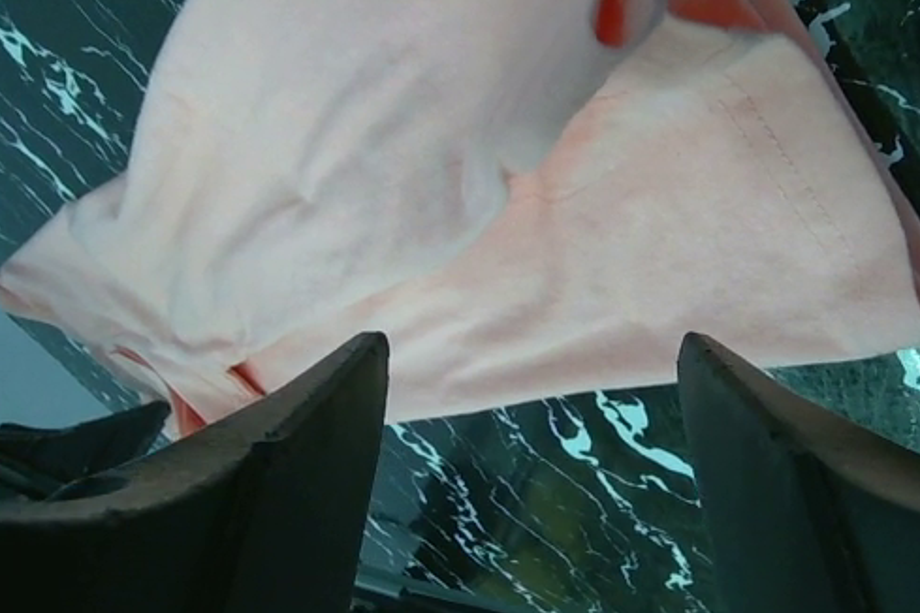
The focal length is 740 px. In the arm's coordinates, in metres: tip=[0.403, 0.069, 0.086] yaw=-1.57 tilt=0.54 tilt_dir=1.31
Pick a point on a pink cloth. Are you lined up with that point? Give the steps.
Pink cloth: at (379, 145)
Going straight down, the gripper lands at: (668, 165)
Error right in the image ≈ -0.099 m
Error up in the image ≈ -0.024 m (measured in the arm's xy plane; from this camera angle, the point appears above the landing spot)
Image right, in the arm's axes = (cos(yaw), sin(yaw)) = (cos(-1.57), sin(-1.57)) = (0.001, -1.000)
Image up, in the arm's axes = (-sin(yaw), cos(yaw)) = (1.000, 0.001)
Move = error right * image right + error up * image up = -0.099 * (0.001, -1.000) + (-0.024) * (1.000, 0.001) = (-0.024, 0.099) m
Target = tip + move = (0.403, 0.069) + (-0.024, 0.099) = (0.379, 0.168) m
Length of the move = sqrt((-0.024)^2 + 0.099^2) = 0.102 m
Lined up (within 0.02 m)? 0.102 >= 0.02, so no
